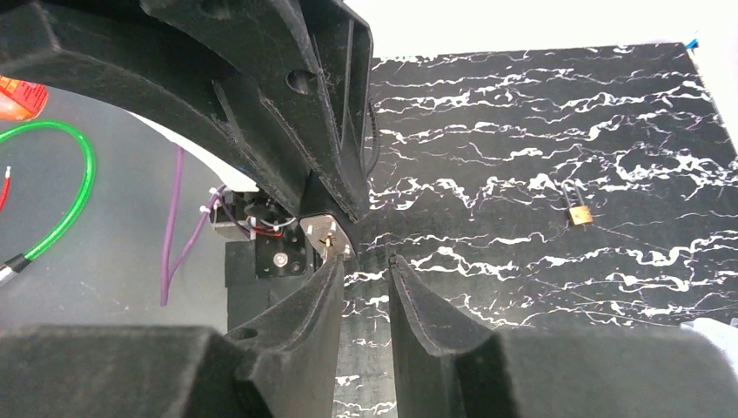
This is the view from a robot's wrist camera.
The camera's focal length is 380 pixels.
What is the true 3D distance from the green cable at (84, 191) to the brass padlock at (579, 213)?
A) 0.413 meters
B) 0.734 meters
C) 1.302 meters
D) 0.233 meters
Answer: B
